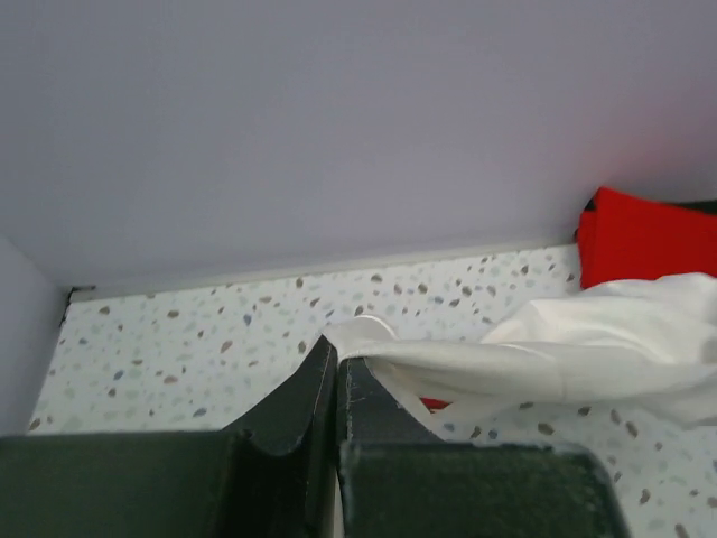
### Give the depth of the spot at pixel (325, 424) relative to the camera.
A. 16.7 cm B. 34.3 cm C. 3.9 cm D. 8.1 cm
D

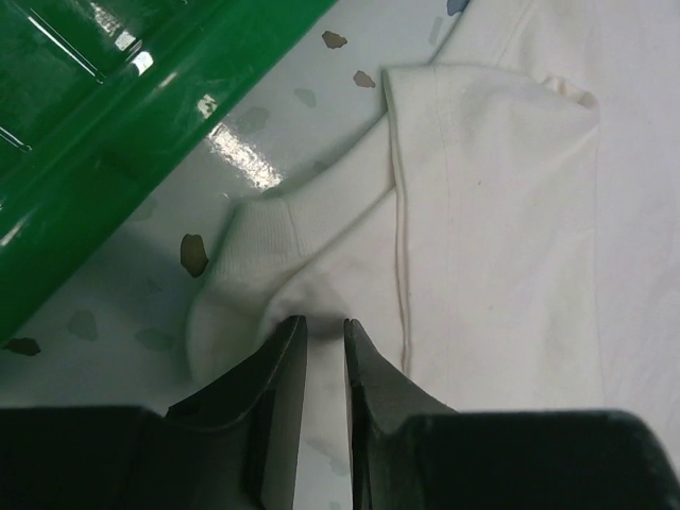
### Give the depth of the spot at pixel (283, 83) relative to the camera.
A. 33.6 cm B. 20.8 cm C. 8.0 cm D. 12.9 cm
D

